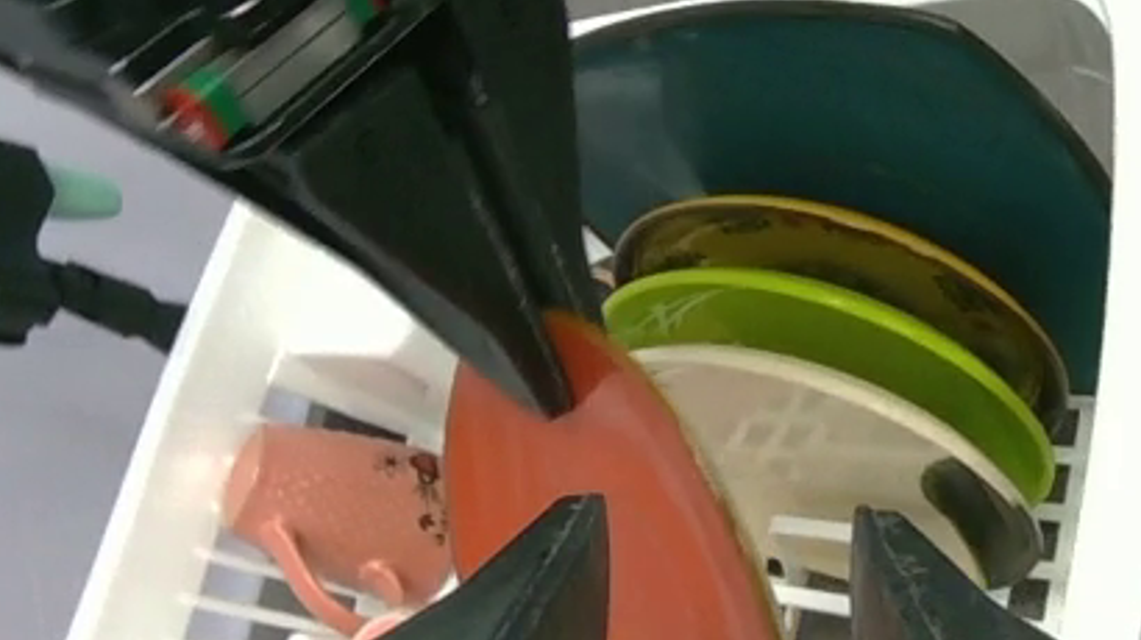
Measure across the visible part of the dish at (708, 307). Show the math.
Real span ≈ 12.3 cm
Edge pixels: (638, 279), (1049, 437)
Apparent span = √((1049 - 638)² + (437 - 279)²) = 440 px
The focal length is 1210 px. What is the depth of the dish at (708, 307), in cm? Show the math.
Distance = focal length × real span / apparent span = 1210 × 12.3 / 440 = 33.8 cm
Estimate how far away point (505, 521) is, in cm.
24.8
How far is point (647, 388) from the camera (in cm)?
19.3
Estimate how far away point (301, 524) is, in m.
0.491
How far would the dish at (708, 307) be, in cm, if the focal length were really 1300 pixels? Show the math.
Distance = focal length × real span / apparent span = 1300 × 12.3 / 440 = 36.3 cm
